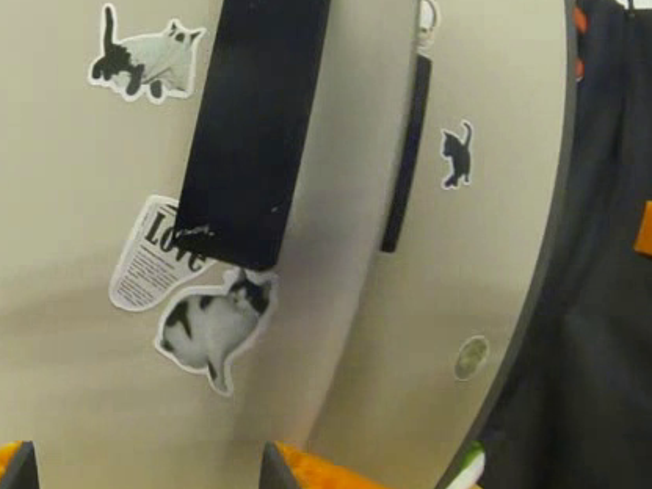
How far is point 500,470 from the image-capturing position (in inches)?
34.01

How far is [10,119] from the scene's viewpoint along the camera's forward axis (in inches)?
7.74

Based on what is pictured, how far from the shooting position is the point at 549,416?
0.807 m

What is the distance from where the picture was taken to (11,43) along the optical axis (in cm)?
19.4

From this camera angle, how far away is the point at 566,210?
0.781m

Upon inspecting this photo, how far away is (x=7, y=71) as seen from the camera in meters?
0.195
